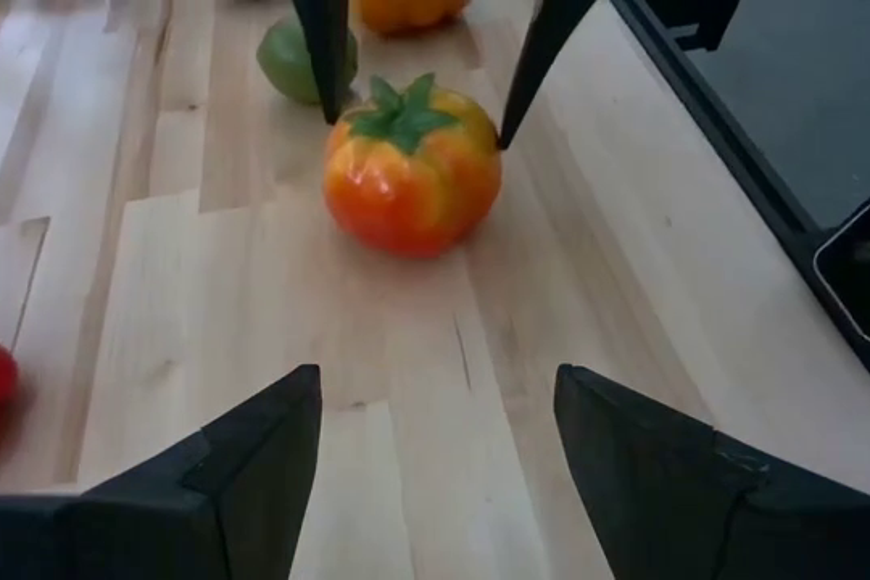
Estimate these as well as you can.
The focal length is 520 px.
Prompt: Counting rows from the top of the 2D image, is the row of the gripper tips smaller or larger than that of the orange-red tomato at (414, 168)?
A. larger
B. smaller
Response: A. larger

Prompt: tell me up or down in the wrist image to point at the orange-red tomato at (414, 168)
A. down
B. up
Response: B. up

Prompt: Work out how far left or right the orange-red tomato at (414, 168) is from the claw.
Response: Left by 0.2 cm

